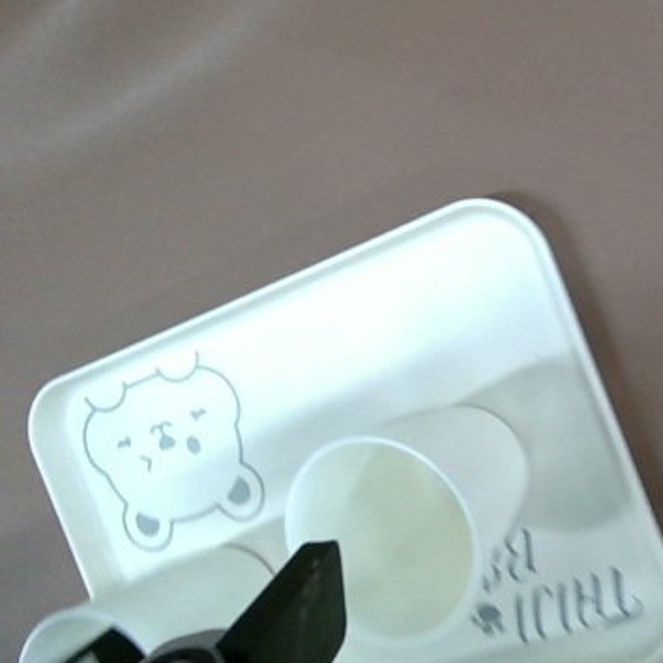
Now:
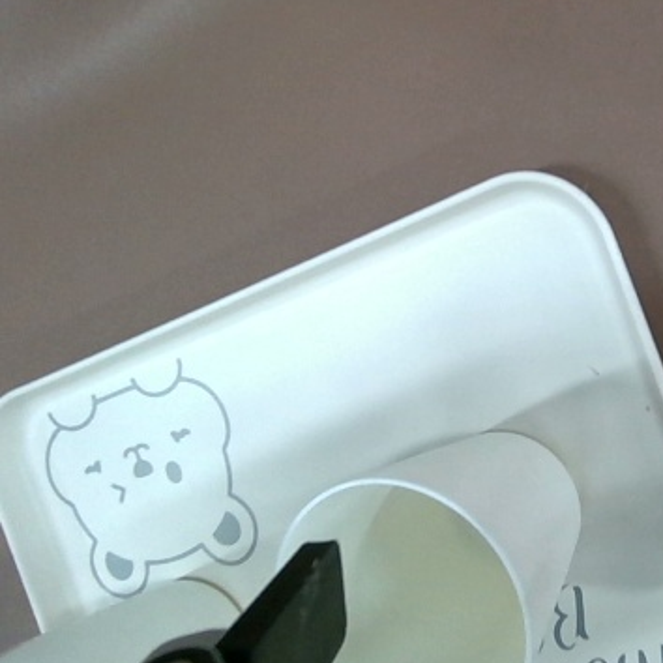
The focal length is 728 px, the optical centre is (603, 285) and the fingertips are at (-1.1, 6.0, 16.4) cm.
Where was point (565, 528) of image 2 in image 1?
[513, 482]
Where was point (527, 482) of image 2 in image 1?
[483, 445]
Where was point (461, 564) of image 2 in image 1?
[428, 505]
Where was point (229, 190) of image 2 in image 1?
[235, 211]
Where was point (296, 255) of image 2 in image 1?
[294, 265]
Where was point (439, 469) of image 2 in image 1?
[412, 433]
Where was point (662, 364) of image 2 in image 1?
[588, 351]
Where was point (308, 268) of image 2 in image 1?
[303, 277]
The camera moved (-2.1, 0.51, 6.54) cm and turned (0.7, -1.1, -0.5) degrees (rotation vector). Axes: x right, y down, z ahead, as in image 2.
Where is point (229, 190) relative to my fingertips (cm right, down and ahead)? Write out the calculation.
In image 1: (235, 211)
Lens distortion: small
With the camera's turn undone = (235, 211) rotated by (-0.7, 1.1, 0.5) degrees = (253, 218)
Disparity in y = 218 - 190 = 28 px
Pixels from centre = 218 - 285 = -67 px
Depth = (focal length · move down - pixels from centre · move ahead) / disparity = (728 · 0.51 - (-67) · 6.54) / 28 = (371.28 - (-438.18)) / 28 = 809.46 / 28 = 28.9 cm
Right of the camera ≈ -15.0 cm
Down from the camera ≈ -3.8 cm
Offset = (right, down, depth) - fingertips = (-15.0, -3.8, 28.9) - (-1.1, 6.0, 16.4) = (-13.9, -9.8, 12.5) cm
Is that point where the fingertips would close? no
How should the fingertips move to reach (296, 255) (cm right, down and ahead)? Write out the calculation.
In image 1: (294, 265)
Lens distortion: small
With the camera's turn undone = (294, 265) rotated by (-0.7, 1.1, 0.5) degrees = (311, 271)
Disparity in y = 271 - 255 = 16 px
Pixels from centre = 271 - 285 = -14 px
Depth = (focal length · move down - pixels from centre · move ahead) / disparity = (728 · 0.51 - (-14) · 6.54) / 16 = (371.28 - (-91.56)) / 16 = 462.84 / 16 = 28.9 cm
Right of the camera = (x - centre x) · depth / focal length = (296 - 603) · 28.9 / 728 = -12.2 cm
Down from the camera = (y - centre y) · depth / focal length = (255 - 285) · 28.9 / 728 = -1.2 cm
Offset = (right, down, depth) - fingertips = (-12.2, -1.2, 28.9) - (-1.1, 6.0, 16.4) = (-11.1, -7.2, 12.5) cm
Is that point where the fingertips would close? no
